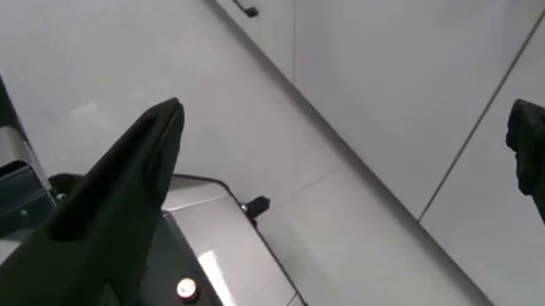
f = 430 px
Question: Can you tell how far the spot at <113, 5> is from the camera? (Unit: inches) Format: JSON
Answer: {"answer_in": 48.0}

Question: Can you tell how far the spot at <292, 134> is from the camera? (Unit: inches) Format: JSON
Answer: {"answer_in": 38.2}

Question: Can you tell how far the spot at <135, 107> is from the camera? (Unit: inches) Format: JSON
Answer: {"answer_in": 41.4}

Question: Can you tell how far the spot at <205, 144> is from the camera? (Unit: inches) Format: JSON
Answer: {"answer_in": 38.7}

